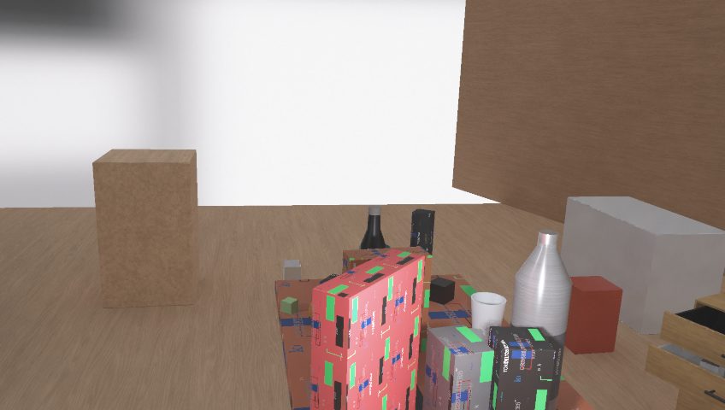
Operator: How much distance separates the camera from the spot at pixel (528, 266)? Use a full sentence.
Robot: The image puts the spot at pixel (528, 266) at a depth of 0.93 meters.
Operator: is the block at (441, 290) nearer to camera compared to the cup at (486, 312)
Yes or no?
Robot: No
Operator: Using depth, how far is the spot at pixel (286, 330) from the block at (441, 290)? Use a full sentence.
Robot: The Euclidean distance from the spot at pixel (286, 330) to the block at (441, 290) measures 0.39 meters.
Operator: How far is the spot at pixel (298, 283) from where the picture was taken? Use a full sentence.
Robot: From the viewpoint of this photo, the spot at pixel (298, 283) is 1.53 meters away.
